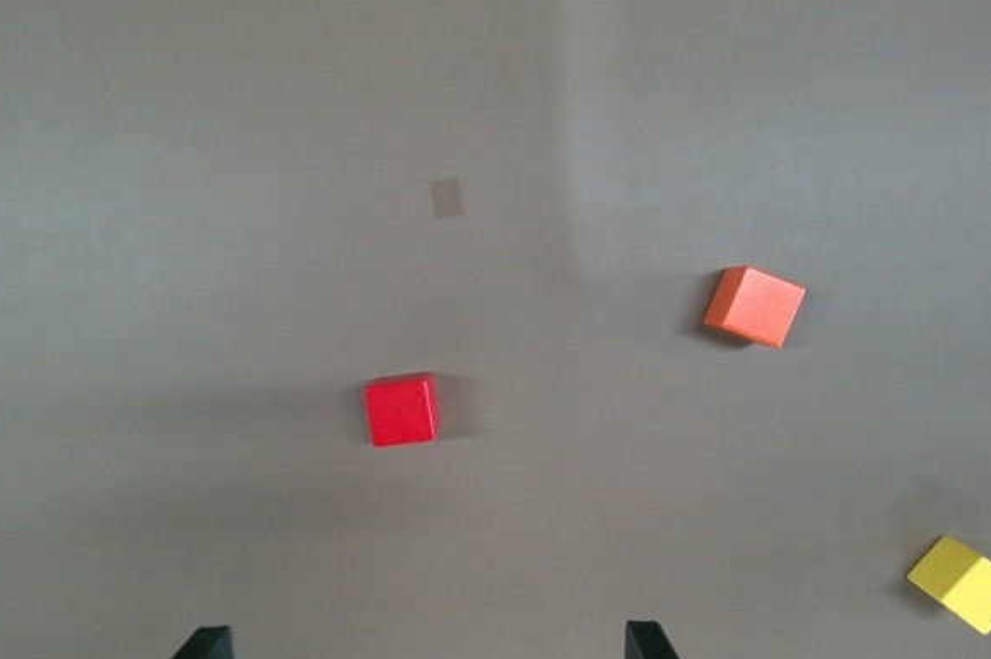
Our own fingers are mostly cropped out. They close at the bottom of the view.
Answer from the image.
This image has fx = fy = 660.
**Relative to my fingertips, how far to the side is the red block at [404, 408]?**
Measured left/right from the fingertips, the red block at [404, 408] sits 1.8 in to the left.

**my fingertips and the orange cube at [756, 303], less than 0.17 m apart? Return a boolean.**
False

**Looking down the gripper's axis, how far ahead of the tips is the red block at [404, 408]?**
In the pointing direction, the distance still to close between the jaws and the red block at [404, 408] is 14.0 in.

